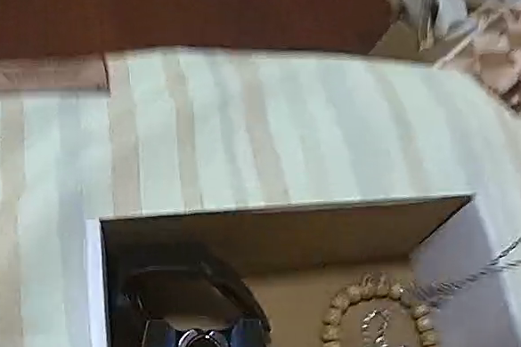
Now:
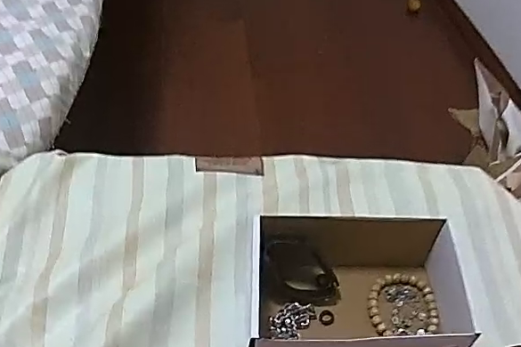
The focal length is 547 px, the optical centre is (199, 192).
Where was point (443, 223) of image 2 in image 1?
[461, 205]
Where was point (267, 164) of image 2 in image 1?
[116, 70]
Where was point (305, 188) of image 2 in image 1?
[187, 116]
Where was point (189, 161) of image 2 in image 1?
out of view
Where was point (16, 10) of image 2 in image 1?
out of view
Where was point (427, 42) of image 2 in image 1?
out of view
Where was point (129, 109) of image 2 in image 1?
out of view
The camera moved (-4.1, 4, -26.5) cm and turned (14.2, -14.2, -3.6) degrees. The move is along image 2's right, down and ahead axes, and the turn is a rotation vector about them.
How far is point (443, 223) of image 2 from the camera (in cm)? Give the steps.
Match in image 1: (461, 205)
Lens distortion: too large to triangulate
Estimated depth ~ 46.1 cm
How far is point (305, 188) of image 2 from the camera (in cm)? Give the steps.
Match in image 1: (187, 116)
Lens distortion: small
Corrected for the turn = (187, 116) rotated by (-14.2, 14.2, 3.6) degrees = (326, 256)
Shift in y = 256 - 188 = 68 px
Pixels from centre = 256 - 192 = 64 px
Depth = (focal length * move down - pixels from centre * move ahead) / shift = (547 * 4 - 64 * (-26.5)) / 68 = (2188 - (-1696)) / 68 = 3884 / 68 = 57.1 cm
